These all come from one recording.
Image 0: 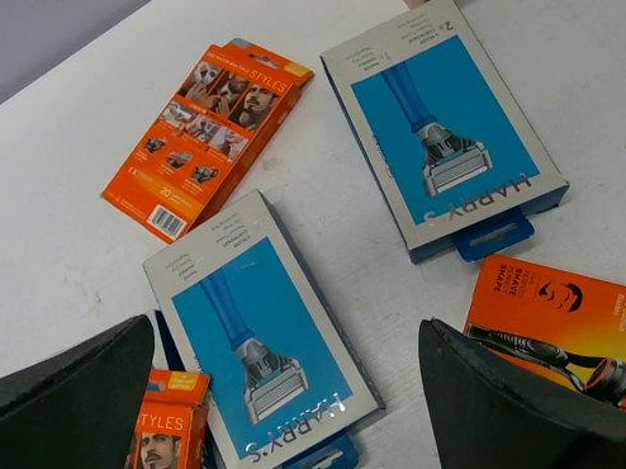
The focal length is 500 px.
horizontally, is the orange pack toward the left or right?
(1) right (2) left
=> 2
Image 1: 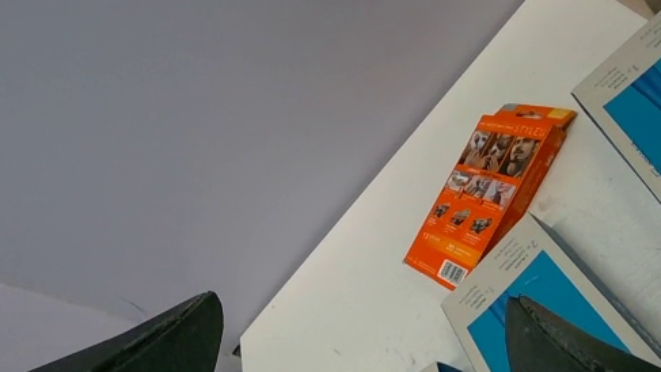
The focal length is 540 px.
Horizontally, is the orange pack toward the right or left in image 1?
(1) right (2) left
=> 1
